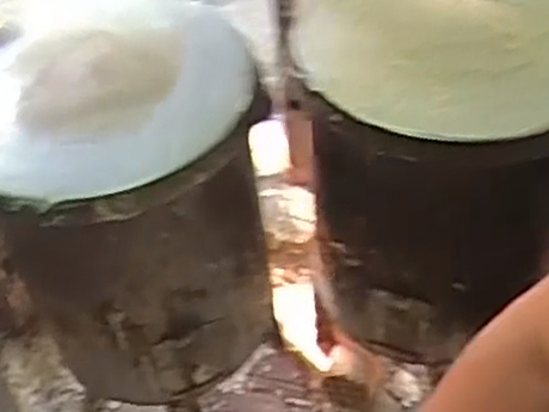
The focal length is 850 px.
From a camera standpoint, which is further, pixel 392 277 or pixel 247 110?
pixel 392 277

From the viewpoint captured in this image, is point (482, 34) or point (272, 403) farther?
point (272, 403)

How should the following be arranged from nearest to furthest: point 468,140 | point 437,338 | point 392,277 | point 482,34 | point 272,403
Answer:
point 468,140
point 482,34
point 392,277
point 437,338
point 272,403

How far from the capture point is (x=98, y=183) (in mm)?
973

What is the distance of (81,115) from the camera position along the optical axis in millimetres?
1073

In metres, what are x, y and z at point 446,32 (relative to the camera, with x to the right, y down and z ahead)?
(0.221, -0.221, 1.079)

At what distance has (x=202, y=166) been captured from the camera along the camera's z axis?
3.260ft

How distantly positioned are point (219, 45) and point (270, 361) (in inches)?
31.31

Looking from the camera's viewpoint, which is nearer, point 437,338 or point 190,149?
point 190,149

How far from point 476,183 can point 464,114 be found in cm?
10.2

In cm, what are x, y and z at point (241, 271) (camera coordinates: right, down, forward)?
(-4.8, 9.6, 125.6)

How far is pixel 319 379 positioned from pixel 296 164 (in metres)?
0.565

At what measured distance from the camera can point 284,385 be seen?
68.39 inches

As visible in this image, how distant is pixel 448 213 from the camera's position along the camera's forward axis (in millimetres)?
1105

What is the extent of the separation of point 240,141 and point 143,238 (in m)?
0.168

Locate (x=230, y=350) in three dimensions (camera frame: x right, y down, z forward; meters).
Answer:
(-0.067, 0.223, 1.326)

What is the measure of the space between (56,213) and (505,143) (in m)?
0.519

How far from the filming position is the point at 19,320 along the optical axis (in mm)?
1853

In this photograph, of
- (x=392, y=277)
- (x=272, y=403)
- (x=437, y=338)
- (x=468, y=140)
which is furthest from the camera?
(x=272, y=403)

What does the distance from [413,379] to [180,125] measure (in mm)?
905

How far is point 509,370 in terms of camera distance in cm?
49.5

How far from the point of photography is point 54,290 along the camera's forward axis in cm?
109.2

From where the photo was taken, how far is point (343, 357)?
65.55 inches
